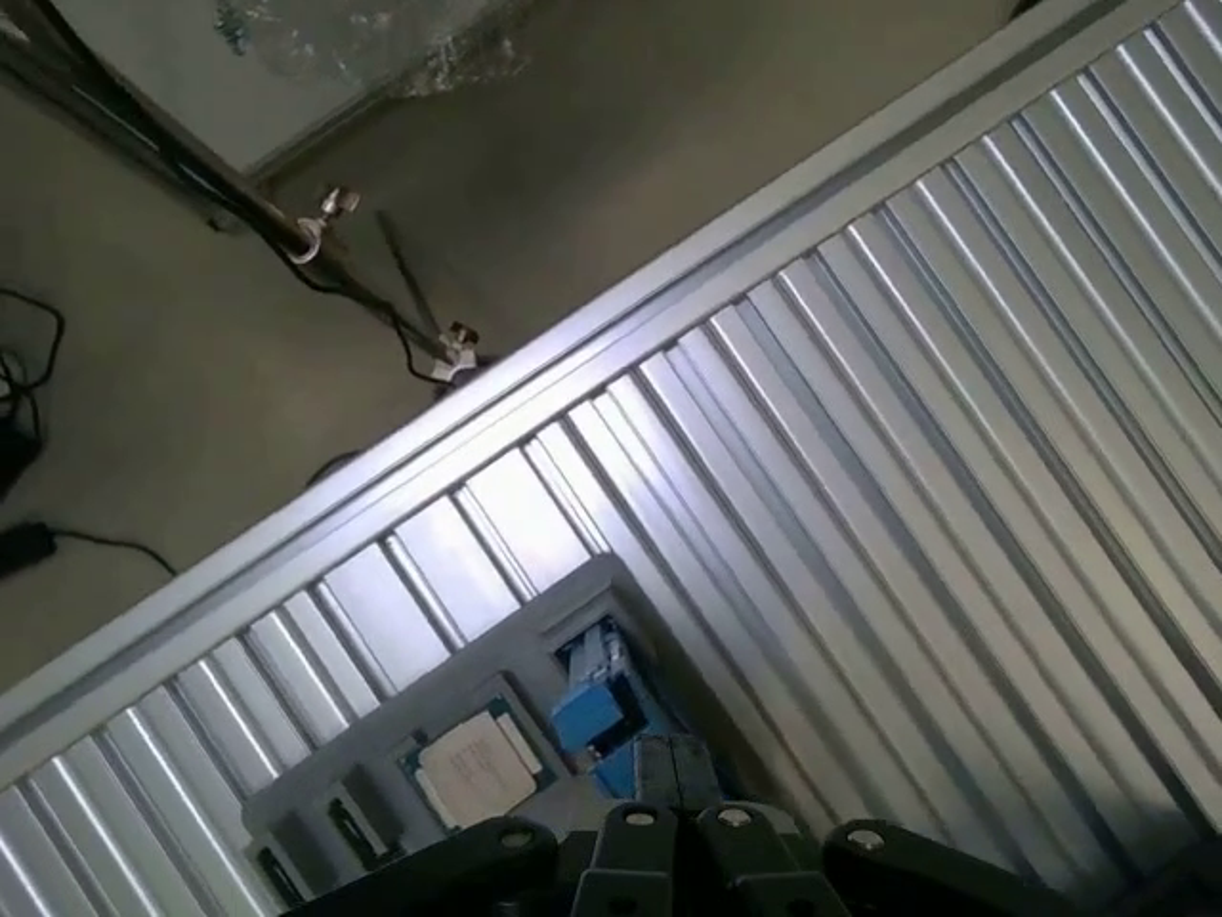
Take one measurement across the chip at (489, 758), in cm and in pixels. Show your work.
Actual span ≈ 5.0 cm
Edge pixels: (425, 797), (525, 737)
Span in pixels = √((525 - 425)² + (797 - 737)²) = 117 px
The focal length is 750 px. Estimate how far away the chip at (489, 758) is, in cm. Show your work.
Depth = focal length · actual span / span in pixels = 750 · 5.0 / 117 = 32.1 cm
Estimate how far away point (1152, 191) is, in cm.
35.9
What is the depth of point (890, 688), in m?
0.345
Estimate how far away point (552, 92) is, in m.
1.224
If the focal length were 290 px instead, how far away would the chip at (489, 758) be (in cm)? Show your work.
Depth = focal length · actual span / span in pixels = 290 · 5.0 / 117 = 12.4 cm
